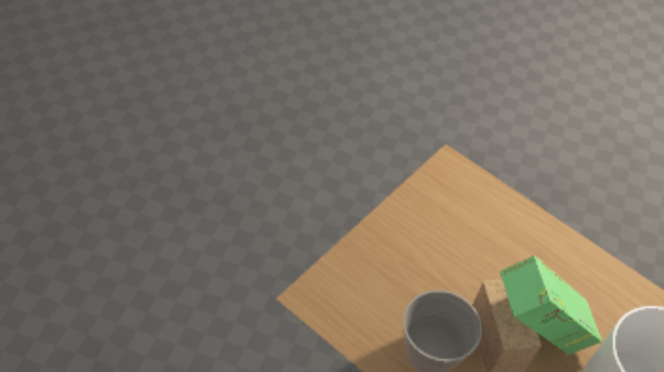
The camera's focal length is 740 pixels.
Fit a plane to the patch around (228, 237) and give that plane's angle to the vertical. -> 90 degrees
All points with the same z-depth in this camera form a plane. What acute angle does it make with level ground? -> 38 degrees
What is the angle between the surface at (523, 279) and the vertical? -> 49 degrees
